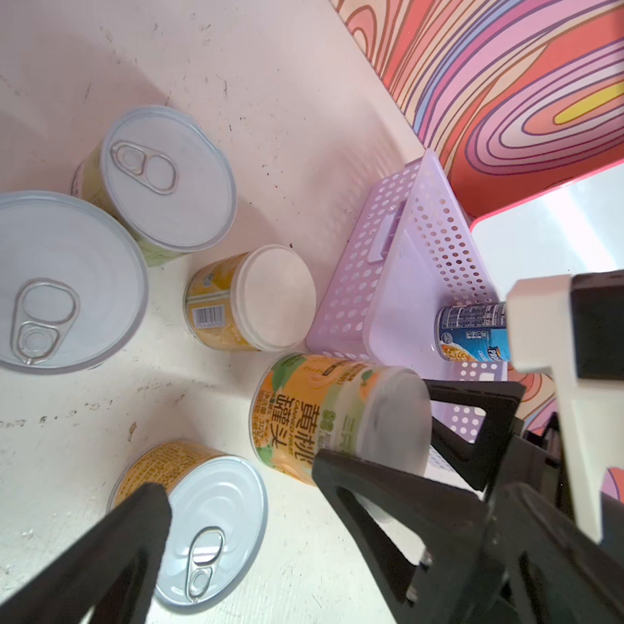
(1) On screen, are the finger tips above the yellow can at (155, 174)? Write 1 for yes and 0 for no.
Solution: 0.
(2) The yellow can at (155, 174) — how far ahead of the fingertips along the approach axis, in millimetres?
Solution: About 135mm.
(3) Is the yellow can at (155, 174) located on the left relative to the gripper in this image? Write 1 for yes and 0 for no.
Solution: 1
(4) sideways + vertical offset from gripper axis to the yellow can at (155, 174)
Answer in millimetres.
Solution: Left: 94mm, then up: 63mm.
